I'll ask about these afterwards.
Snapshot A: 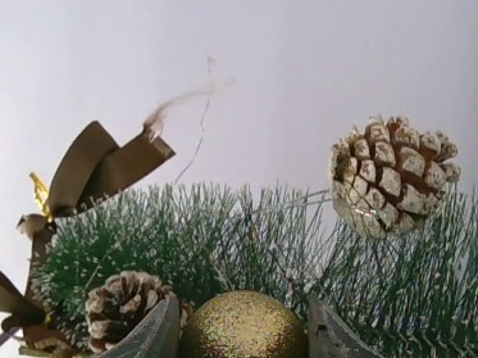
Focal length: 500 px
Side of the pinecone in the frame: right.
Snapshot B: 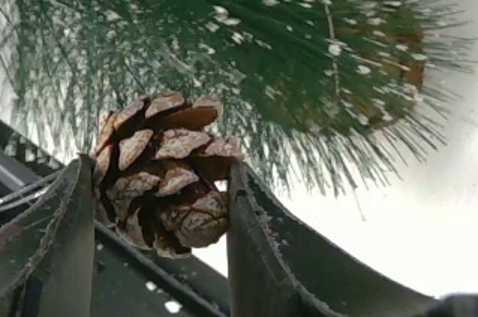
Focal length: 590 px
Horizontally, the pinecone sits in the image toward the left.
